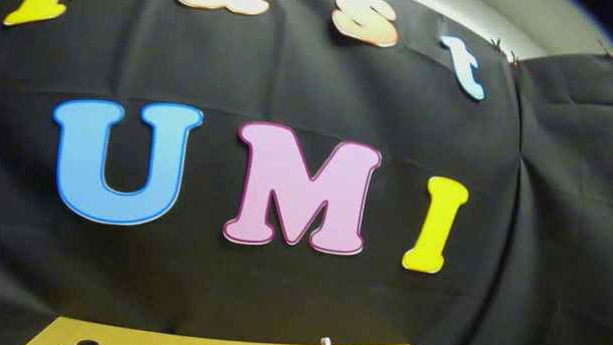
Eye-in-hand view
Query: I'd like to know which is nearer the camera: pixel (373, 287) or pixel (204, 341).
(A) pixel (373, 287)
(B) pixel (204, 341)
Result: (B)
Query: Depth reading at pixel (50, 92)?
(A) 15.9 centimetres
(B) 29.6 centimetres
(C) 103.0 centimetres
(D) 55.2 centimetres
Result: (D)
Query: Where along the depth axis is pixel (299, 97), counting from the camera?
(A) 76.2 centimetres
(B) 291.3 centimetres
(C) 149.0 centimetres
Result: (A)
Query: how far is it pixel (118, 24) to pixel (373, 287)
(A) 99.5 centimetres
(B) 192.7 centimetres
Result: (A)
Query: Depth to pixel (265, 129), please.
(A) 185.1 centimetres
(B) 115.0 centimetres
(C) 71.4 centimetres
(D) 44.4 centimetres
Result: (C)
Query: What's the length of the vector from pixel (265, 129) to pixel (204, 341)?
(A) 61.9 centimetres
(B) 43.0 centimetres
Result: (A)
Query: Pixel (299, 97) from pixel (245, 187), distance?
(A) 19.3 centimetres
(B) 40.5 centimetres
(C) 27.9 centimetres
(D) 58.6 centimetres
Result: (C)
